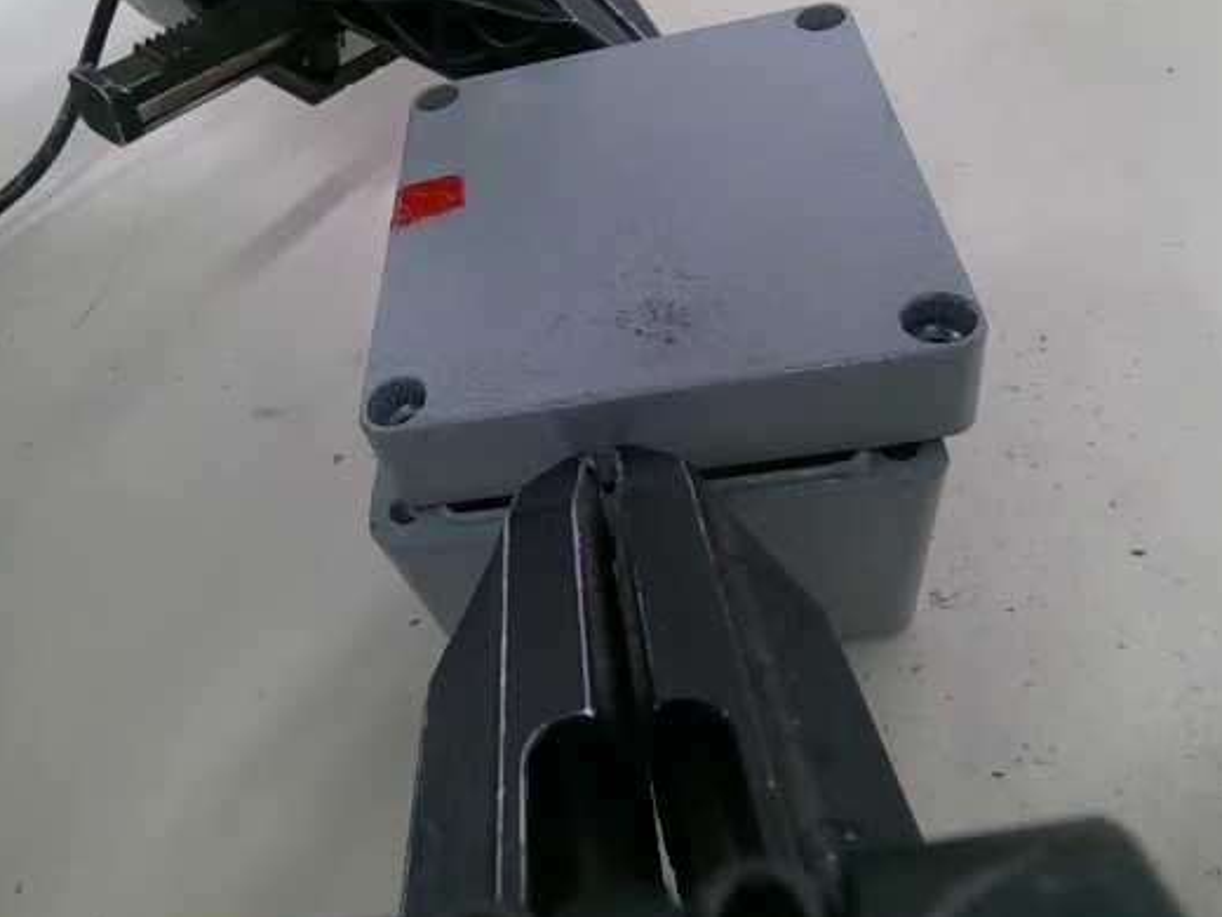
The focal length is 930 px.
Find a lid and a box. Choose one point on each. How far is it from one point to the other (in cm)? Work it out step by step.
Lid: at (659, 245), depth ≈ 11.1 cm
Box: at (858, 530), depth ≈ 10.9 cm
Offset in the image plane ≈ 4.1 cm
Depth offset = 11.1 - 10.9 = 0.2 cm
Distance = √(offset in the image plane² + depth offset²) = √(4.1² + 0.2²) = 4.1 cm
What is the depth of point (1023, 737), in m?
0.128
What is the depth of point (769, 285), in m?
0.102
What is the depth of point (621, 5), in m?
0.157
